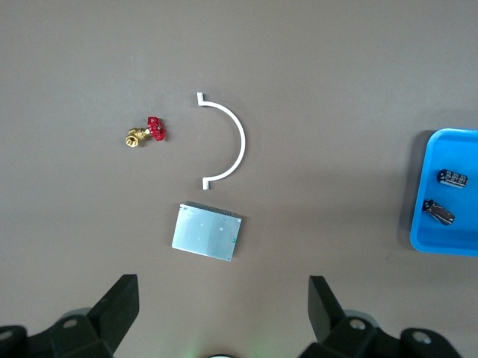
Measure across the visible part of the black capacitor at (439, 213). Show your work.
True size ≈ 6.9 cm
Endpoints: (423, 202), (452, 222)
Apparent size = √((452 − 423)² + (222 − 202)²) = 35 px
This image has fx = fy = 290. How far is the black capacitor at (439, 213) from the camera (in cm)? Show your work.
Distance from the camera = focal length × true size / apparent size = 290 × 6.9 / 35 = 57.2 cm
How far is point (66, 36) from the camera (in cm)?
58.2
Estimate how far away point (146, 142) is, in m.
0.61
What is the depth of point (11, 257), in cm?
66.1
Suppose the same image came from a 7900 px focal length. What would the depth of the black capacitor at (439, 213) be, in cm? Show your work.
Distance from the camera = focal length × true size / apparent size = 7900 × 6.9 / 35 = 1557.4 cm
